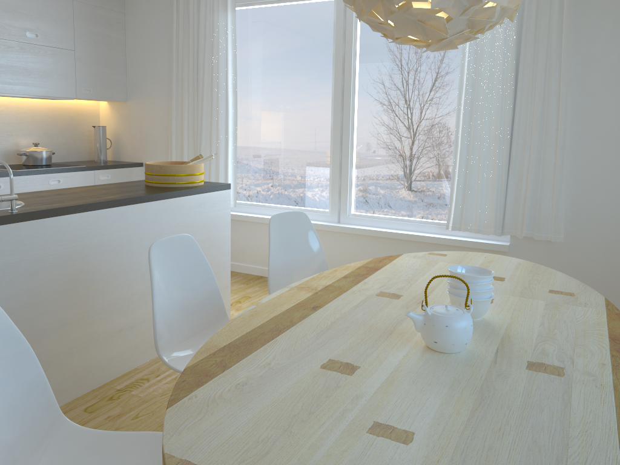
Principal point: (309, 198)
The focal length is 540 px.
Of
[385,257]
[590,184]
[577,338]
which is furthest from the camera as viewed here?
[590,184]

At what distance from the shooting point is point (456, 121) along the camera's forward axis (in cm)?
388

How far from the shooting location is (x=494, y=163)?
3.69 metres

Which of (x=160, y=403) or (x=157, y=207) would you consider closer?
(x=160, y=403)

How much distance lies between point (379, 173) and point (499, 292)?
2335mm

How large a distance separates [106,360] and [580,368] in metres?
2.26

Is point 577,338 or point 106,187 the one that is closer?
point 577,338

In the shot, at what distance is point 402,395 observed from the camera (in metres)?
1.25

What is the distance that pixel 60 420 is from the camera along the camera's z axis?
1495 millimetres

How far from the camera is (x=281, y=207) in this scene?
4.75 meters

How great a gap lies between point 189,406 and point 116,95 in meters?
4.61

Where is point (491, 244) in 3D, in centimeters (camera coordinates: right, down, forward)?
(130, 33, 383)

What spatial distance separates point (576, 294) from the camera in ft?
6.74

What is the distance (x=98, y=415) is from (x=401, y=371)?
68.2 inches

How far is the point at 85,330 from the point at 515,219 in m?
2.79

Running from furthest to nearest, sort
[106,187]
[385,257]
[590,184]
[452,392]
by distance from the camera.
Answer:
[590,184], [106,187], [385,257], [452,392]

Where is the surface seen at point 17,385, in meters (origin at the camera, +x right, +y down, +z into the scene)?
(-0.75, 0.48, 1.38)

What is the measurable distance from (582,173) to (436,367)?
8.84 feet

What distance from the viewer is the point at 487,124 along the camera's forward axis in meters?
3.71

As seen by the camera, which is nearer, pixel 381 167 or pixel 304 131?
pixel 381 167

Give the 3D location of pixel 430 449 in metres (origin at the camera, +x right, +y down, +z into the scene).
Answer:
(0.23, 0.49, 1.04)

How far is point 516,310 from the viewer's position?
1851 mm

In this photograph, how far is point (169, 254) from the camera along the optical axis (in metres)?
2.10
